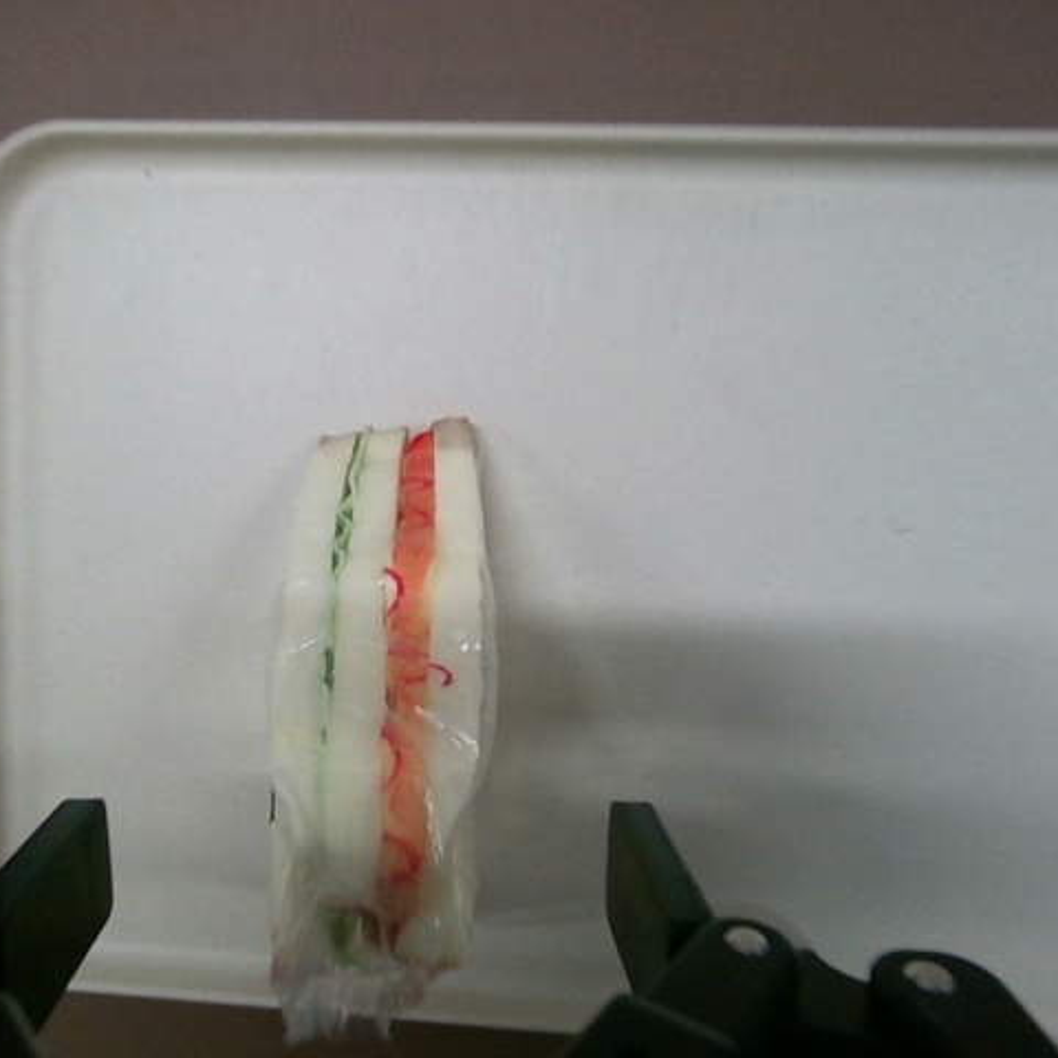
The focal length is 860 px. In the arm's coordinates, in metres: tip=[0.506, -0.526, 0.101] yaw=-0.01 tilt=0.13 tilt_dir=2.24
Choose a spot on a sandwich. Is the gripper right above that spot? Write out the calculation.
Sandwich: at (382, 730)
Where the gripper would land: (374, 792)
Offset right in the image ~ 0.001 m
Offset up in the image ~ 0.010 m
Image right, in the arm's axes = (cos(yaw), sin(yaw)) = (cos(-0.01), sin(-0.01)) = (1.000, -0.010)
Image up, in the arm's axes = (-sin(yaw), cos(yaw)) = (0.010, 1.000)
Move = offset right * image right + offset up * image up = 0.001 * (1.000, -0.010) + 0.010 * (0.010, 1.000) = (0.001, 0.010) m
Target = tip + move = (0.506, -0.526) + (0.001, 0.010) = (0.507, -0.516) m
Distance to move = sqrt(0.001**2 + 0.010**2) = 0.010 m
Lined up (within 0.02 m)? 0.010 < 0.02, so yes
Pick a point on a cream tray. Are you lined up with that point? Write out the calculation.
Cream tray: at (821, 397)
Where the gripper would land: (374, 792)
Offset right in the image ~ 0.119 m
Offset up in the image ~ 0.086 m
Image right, in the arm's axes = (cos(yaw), sin(yaw)) = (cos(-0.01), sin(-0.01)) = (1.000, -0.010)
Image up, in the arm's axes = (-sin(yaw), cos(yaw)) = (0.010, 1.000)
Move = offset right * image right + offset up * image up = 0.119 * (1.000, -0.010) + 0.086 * (0.010, 1.000) = (0.120, 0.085) m
Target = tip + move = (0.506, -0.526) + (0.120, 0.085) = (0.626, -0.441) m
Distance to move = sqrt(0.120**2 + 0.085**2) = 0.147 m
Lined up (within 0.02 m)? 0.147 >= 0.02, so no
